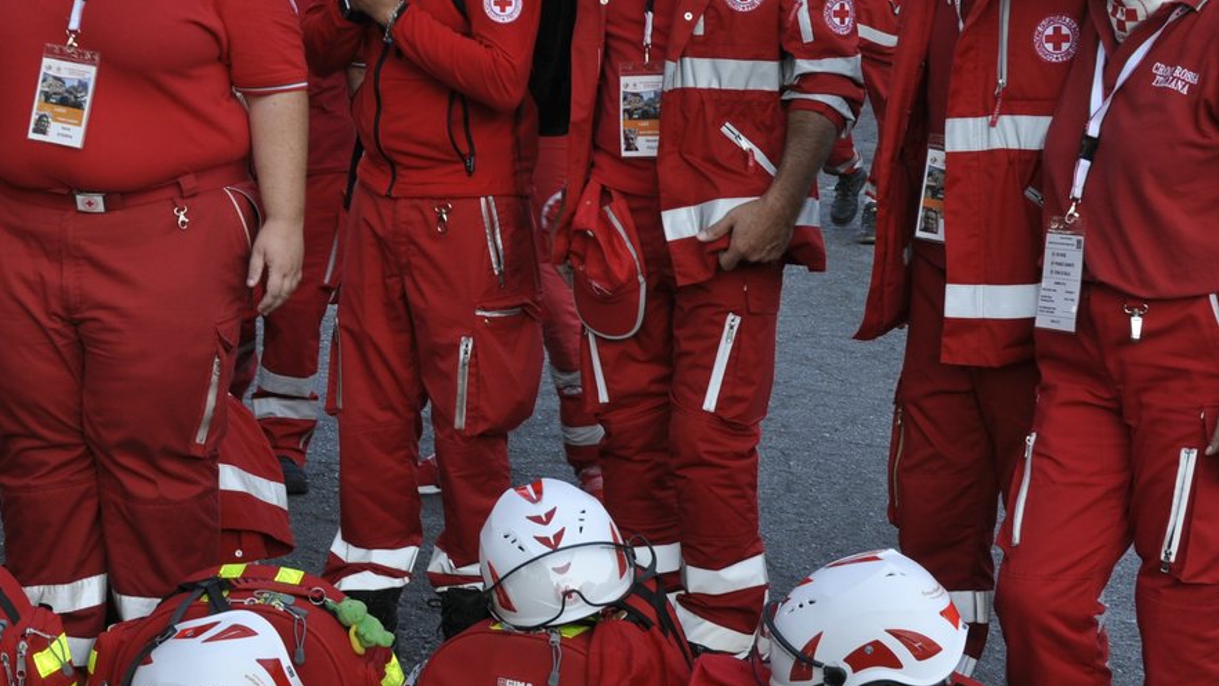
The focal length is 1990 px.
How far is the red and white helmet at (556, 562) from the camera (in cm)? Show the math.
Opposite edges: (479, 560), (635, 561)
Actual size: about 29.8 cm
Apparent size = sqrt((635 - 479)^2 + (561 - 560)^2) = 156 px
Depth = focal length * actual size / apparent size = 1990 * 29.8 / 156 = 380.1 cm
